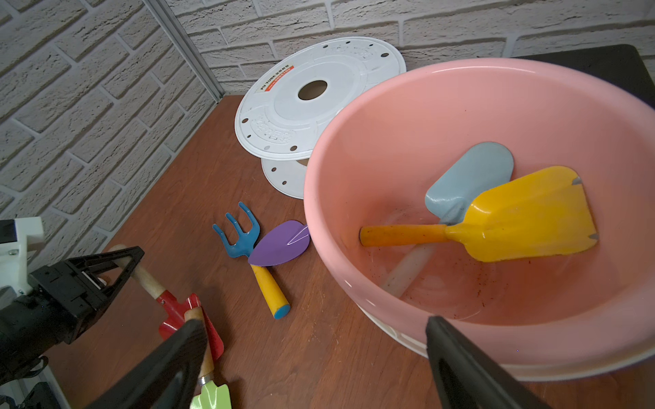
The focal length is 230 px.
The lateral correction needed for the pale-blue trowel near (467, 180) is to the right.
The off-center distance of the yellow scoop near (525, 216) from the gripper centerline is 167 millimeters right.
